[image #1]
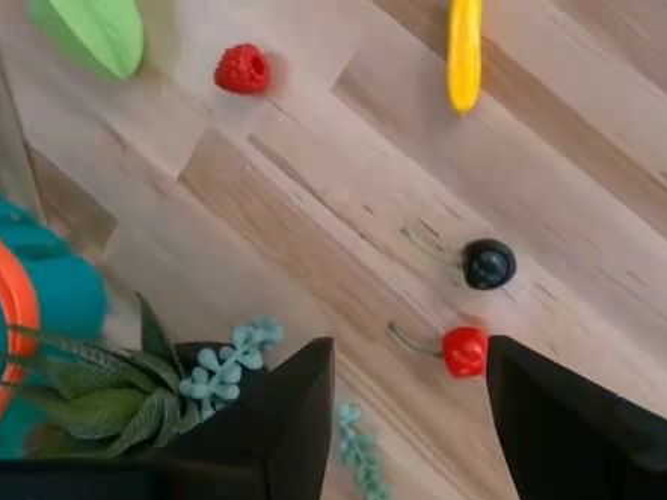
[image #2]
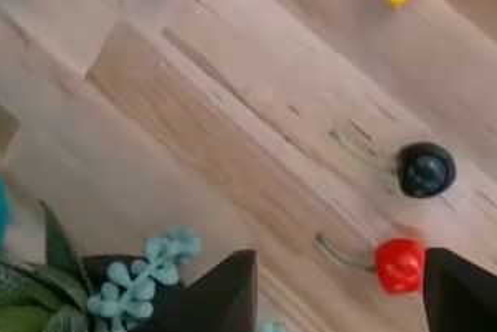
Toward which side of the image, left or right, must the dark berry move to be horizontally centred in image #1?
left

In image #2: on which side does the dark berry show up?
right

